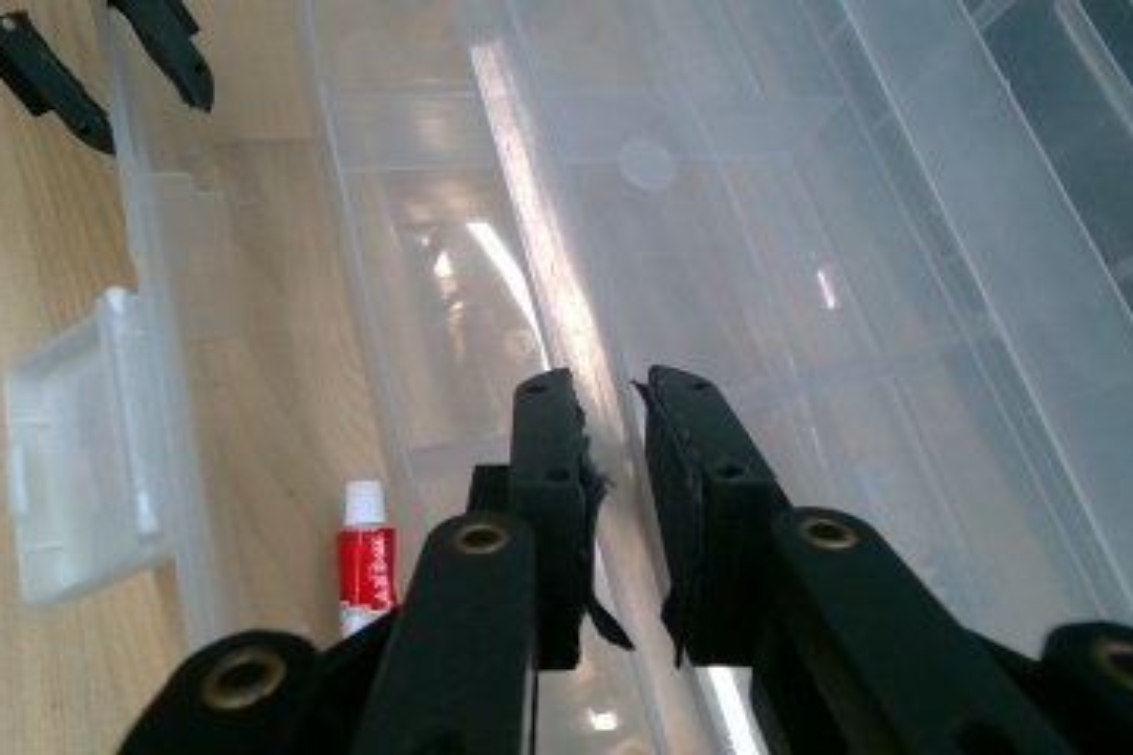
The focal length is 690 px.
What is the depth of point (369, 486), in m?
0.25
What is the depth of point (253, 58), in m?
0.32
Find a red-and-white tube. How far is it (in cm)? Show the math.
Position in the image: (366, 542)
Edge pixels: (338, 559), (394, 559)
Span in pixels = 394 - 338 = 56 px
Actual span ~ 1.9 cm
Distance from the camera = focal length * actual span / span in pixels = 690 * 1.9 / 56 = 23.4 cm
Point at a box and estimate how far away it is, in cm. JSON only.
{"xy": [388, 237], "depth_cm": 30.5}
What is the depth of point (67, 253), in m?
0.26
